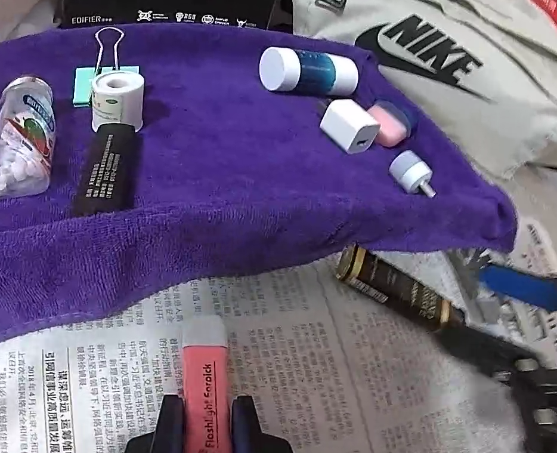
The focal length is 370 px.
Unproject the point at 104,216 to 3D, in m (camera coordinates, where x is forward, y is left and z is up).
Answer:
(0.110, 0.056, 0.005)

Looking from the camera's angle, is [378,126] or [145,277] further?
[378,126]

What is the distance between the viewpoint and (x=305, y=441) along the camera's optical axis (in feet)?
0.39

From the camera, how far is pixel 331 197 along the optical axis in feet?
0.49

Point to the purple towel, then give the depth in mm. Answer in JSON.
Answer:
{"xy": [212, 186], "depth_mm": 180}

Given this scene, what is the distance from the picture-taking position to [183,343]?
11.5 cm

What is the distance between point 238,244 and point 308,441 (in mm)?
79

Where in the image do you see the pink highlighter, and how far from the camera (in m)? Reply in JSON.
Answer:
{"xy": [207, 437], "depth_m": 0.093}

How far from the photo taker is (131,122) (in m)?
0.18

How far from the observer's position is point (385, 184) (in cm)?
23.2

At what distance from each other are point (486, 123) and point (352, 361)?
295 mm

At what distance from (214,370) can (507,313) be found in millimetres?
204

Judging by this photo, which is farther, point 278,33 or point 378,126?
point 278,33

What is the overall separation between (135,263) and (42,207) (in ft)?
0.21

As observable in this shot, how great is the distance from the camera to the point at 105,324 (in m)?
0.12

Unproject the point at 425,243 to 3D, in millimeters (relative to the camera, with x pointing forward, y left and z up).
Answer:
(201, -86, -6)

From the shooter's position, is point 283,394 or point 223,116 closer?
point 283,394

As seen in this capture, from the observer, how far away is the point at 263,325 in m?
0.14

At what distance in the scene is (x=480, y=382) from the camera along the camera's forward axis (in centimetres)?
16.3

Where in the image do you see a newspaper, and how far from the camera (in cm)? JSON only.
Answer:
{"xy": [331, 377], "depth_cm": 13.8}
